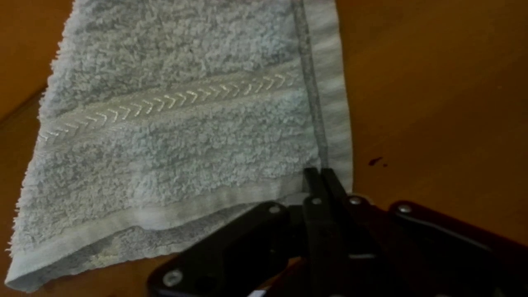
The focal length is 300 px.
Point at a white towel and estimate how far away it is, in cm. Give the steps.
Position in the image: (177, 136)
Endpoints: (35, 146), (351, 146)
Size in the image = 351 − 35 = 316 px
Real size ≈ 17.0 cm
Depth = focal length × real size / size in the image = 300 × 17.0 / 316 = 16.1 cm
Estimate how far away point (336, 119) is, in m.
0.163
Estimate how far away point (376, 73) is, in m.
0.157
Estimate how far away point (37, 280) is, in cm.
19.2
